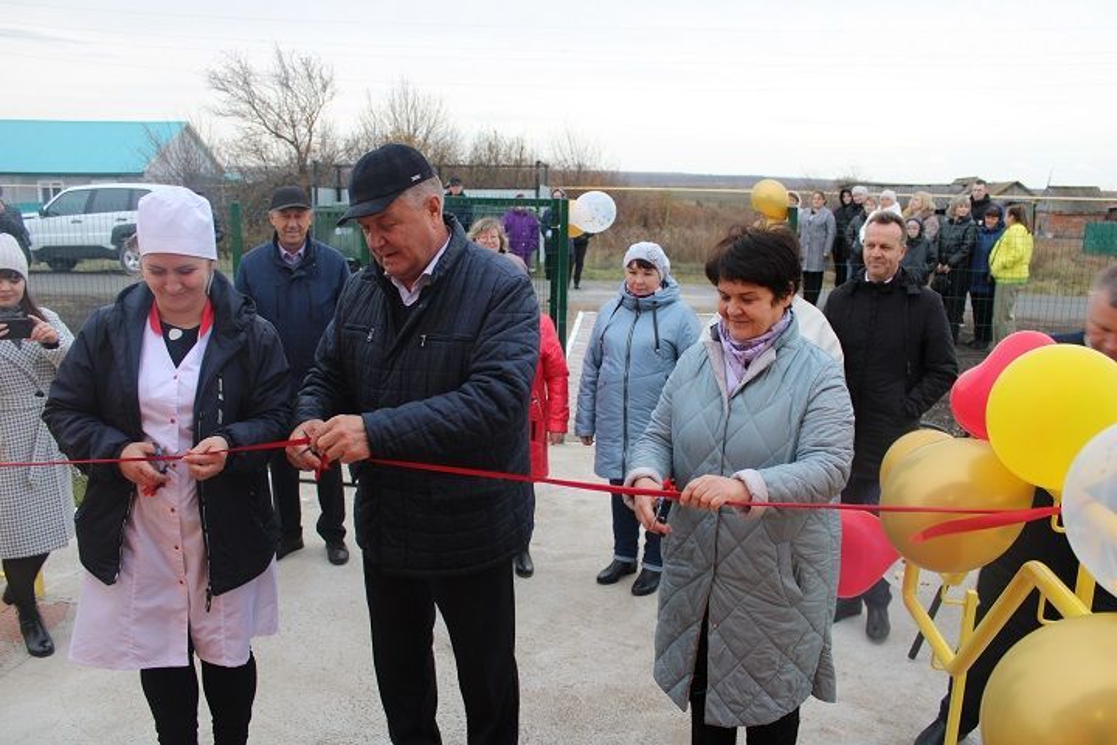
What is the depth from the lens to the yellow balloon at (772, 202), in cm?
651.6
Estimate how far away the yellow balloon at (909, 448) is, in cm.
276.2
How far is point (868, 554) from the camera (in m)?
3.088
